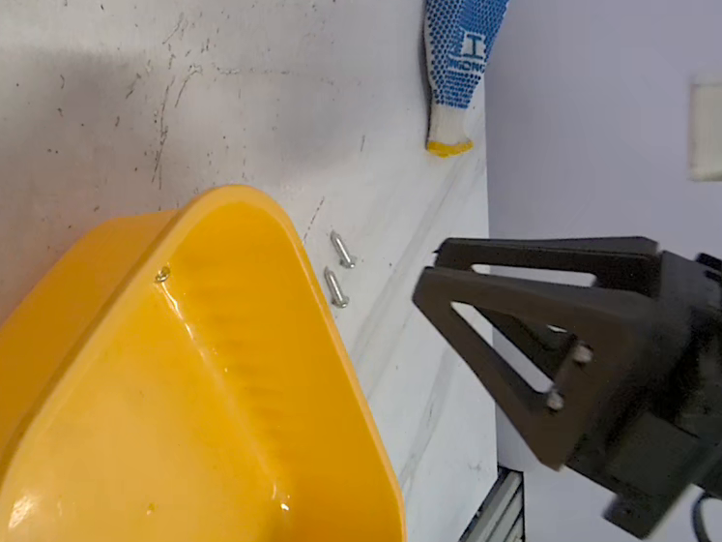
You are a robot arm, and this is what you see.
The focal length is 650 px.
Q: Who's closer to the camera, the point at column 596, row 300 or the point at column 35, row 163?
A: point at column 35, row 163
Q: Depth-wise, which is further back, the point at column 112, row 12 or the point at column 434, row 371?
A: point at column 434, row 371
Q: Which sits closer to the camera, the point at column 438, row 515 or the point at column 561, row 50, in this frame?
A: point at column 438, row 515
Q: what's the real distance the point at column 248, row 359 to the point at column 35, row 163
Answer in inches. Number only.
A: 5.2
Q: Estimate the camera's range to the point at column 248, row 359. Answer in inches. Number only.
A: 11.7
